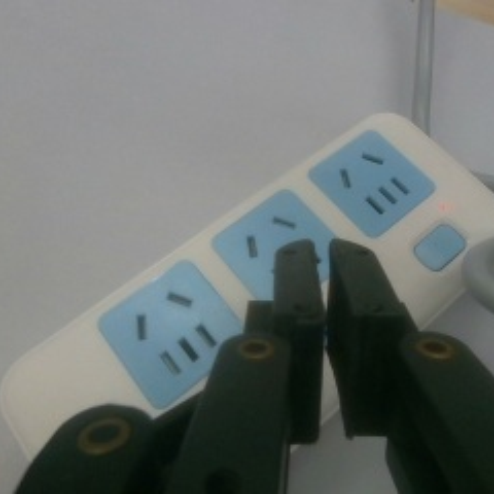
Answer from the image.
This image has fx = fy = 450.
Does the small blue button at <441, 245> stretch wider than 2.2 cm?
no
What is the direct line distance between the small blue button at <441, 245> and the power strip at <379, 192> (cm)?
2.7 cm
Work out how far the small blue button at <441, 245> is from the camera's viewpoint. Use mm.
148 mm
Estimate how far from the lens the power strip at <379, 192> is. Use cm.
15.5 cm
